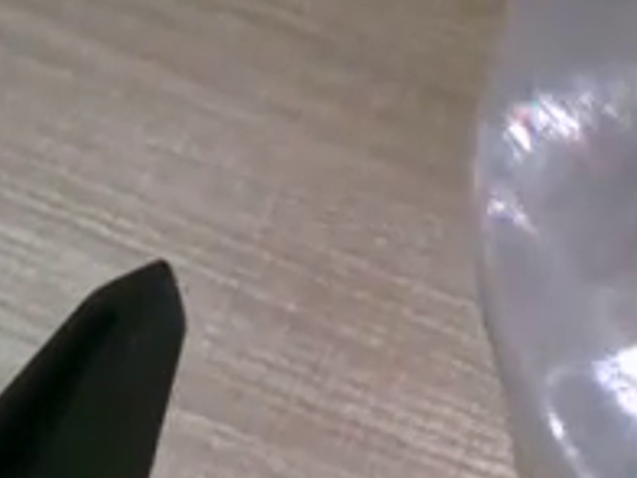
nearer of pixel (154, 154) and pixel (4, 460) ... pixel (4, 460)
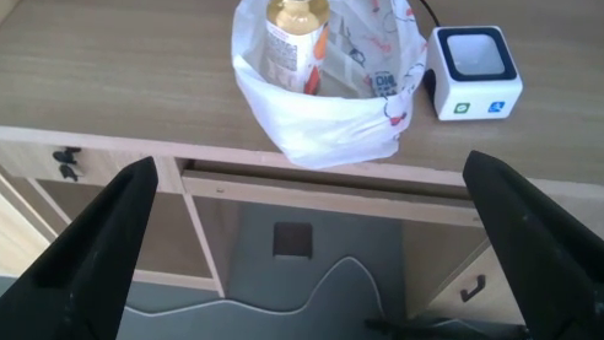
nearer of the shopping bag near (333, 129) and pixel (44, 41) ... the shopping bag near (333, 129)
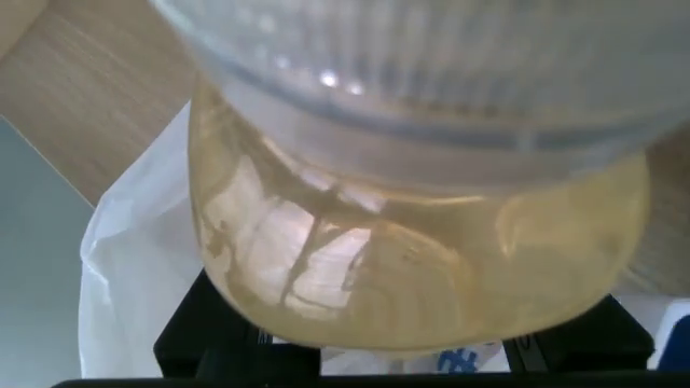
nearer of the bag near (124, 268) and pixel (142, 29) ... the bag near (124, 268)
